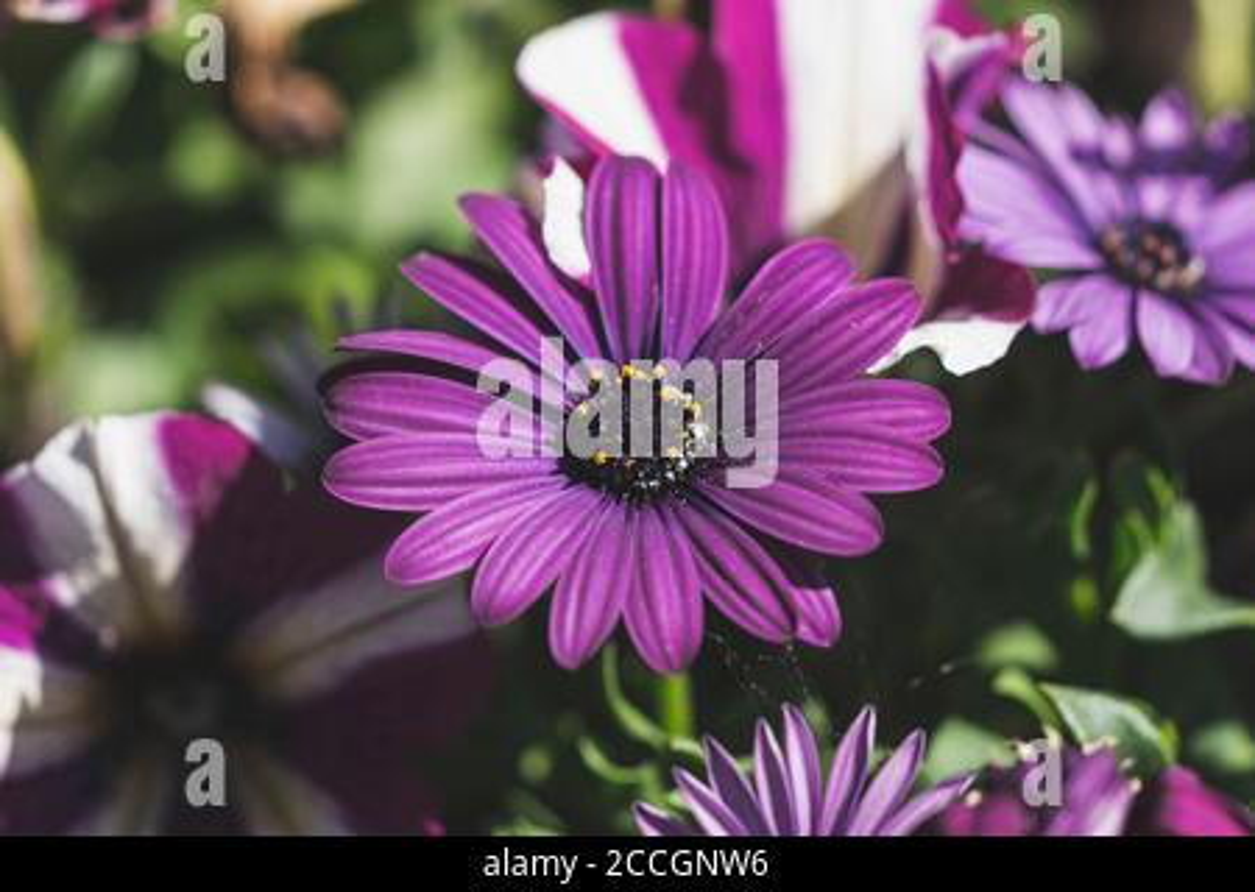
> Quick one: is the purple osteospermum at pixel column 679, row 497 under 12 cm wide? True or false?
true
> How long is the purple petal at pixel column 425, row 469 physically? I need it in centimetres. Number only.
2.1
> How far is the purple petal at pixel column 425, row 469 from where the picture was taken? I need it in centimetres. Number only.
29.0
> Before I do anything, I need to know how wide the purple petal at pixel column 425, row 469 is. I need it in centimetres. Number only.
0.7
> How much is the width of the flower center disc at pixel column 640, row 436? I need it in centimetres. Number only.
1.5
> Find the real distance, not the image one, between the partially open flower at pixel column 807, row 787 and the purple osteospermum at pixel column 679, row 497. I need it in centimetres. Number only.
3.1
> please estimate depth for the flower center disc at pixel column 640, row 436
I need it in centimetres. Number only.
30.7
